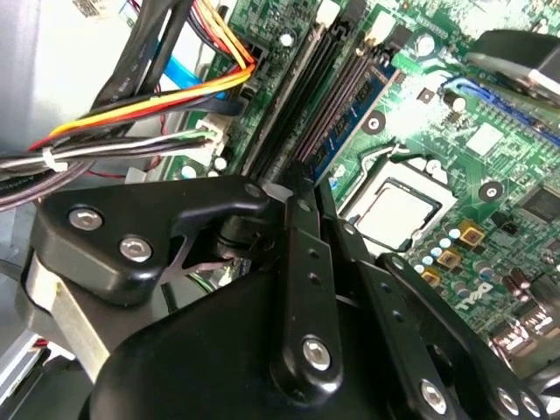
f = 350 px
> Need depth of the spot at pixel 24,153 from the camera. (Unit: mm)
125 mm
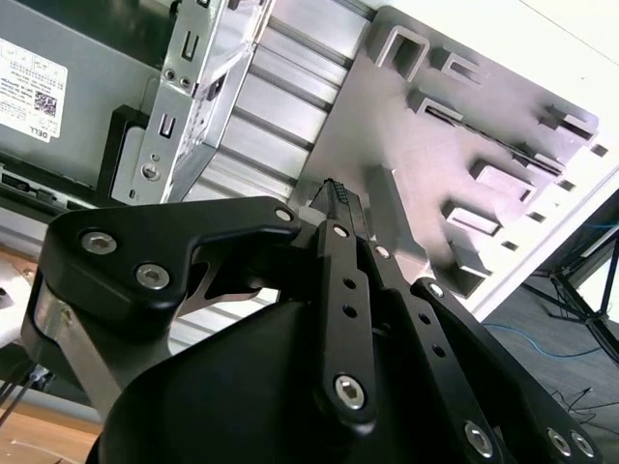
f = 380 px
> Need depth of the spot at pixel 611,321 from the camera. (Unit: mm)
1497 mm
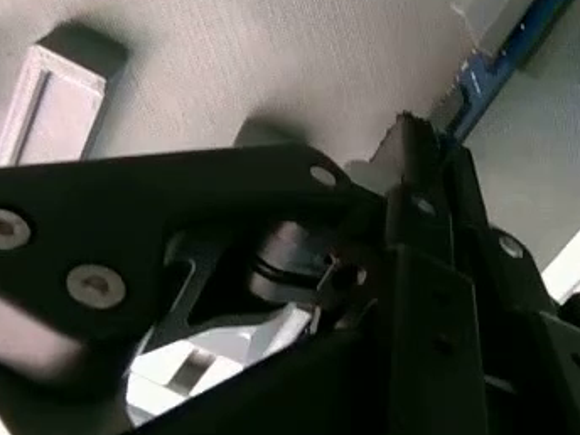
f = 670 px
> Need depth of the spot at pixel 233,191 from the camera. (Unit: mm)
104 mm
